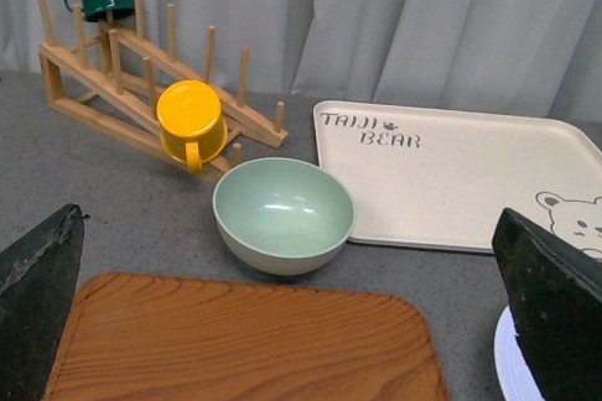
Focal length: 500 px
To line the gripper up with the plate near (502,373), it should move 7.4 inches to the right and 10.7 inches down.
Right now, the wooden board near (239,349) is 12.8 inches from the gripper tips.
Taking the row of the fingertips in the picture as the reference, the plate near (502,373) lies below it.
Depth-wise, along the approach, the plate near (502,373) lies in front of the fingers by 5.8 inches.
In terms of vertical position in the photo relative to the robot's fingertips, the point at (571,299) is further down.
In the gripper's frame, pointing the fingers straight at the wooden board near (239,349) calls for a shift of 0.3 inches to the left and 10.8 inches down.
